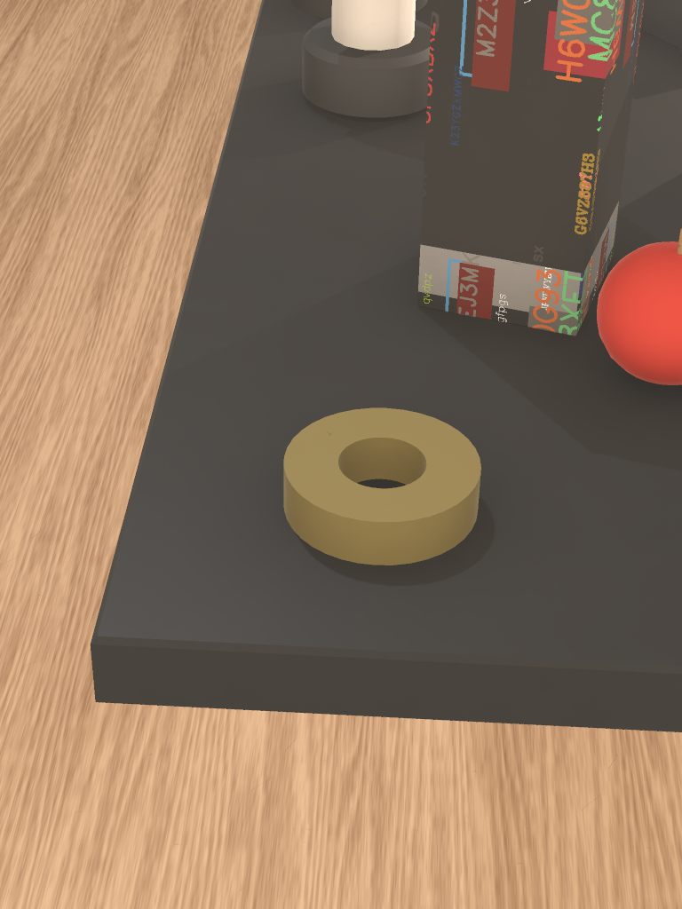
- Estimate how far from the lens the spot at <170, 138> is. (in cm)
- 263.1 cm.
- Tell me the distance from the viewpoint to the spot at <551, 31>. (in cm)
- 65.3 cm.
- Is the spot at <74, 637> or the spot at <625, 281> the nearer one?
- The spot at <625, 281>.
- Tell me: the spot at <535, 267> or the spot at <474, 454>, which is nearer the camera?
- The spot at <474, 454>.
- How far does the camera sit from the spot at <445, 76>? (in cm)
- 67.8 cm.
